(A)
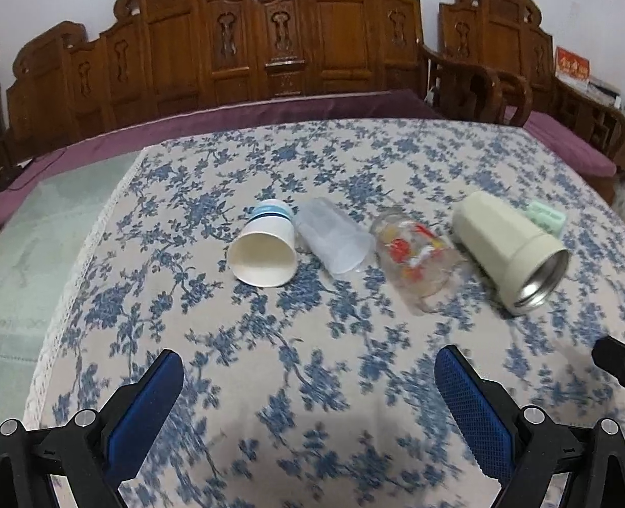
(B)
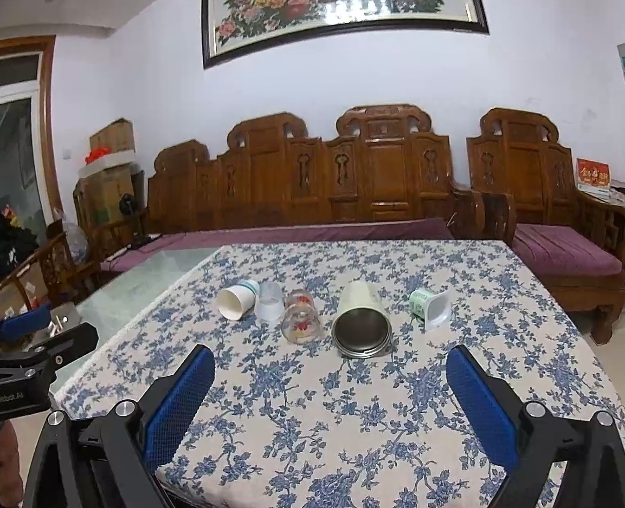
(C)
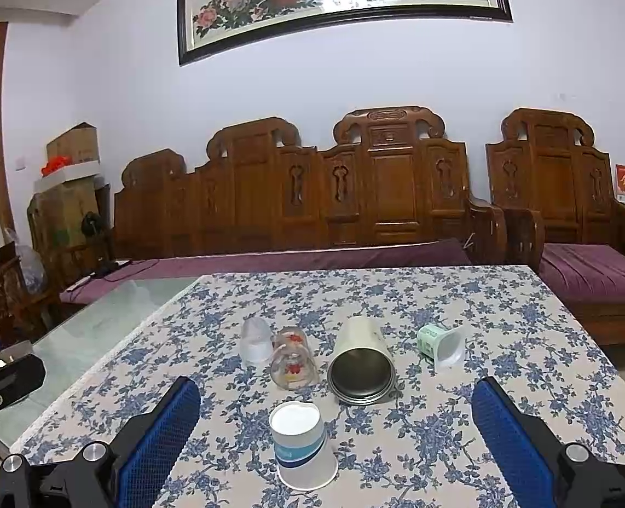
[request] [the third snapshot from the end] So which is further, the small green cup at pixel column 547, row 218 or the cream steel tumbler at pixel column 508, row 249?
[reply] The small green cup.
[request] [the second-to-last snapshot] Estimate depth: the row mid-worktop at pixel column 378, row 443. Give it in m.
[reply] 0.273 m.
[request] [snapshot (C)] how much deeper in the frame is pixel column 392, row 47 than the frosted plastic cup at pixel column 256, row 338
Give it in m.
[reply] 0.826 m.
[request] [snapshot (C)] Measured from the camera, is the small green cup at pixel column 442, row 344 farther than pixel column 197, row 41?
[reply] Nope.
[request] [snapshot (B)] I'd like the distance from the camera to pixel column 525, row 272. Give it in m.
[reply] 0.577 m.
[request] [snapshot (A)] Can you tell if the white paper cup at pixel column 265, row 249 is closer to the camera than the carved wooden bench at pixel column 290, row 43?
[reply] Yep.
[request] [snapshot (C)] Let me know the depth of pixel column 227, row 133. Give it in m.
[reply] 1.694 m.
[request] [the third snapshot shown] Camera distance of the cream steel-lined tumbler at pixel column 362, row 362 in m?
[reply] 0.451 m.
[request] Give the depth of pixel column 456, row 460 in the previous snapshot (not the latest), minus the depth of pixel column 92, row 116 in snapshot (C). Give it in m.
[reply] -1.710 m.
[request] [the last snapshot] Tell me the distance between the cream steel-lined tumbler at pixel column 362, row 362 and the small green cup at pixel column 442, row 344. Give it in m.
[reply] 0.123 m.
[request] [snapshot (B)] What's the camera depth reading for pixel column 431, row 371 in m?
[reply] 0.365 m.
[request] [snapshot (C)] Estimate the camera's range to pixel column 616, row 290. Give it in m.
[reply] 0.760 m.
